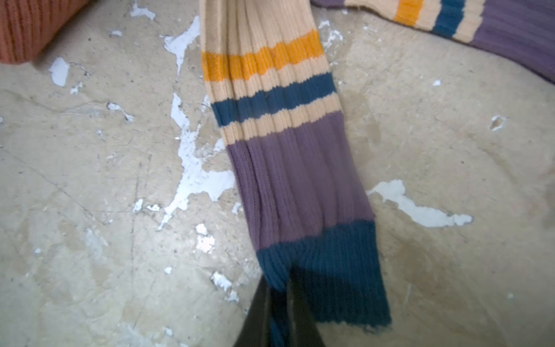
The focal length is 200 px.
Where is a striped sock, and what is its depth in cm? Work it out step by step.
Location: (270, 87)
Edges: (236, 177), (349, 149)
Apparent size = sqrt((349 - 236)**2 + (177 - 149)**2) = 116 px
Real size ~ 6.0 cm
Distance = focal length * real size / apparent size = 200 * 6.0 / 116 = 10.3 cm
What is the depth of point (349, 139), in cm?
10.8
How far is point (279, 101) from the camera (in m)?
0.10
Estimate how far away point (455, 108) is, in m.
0.11
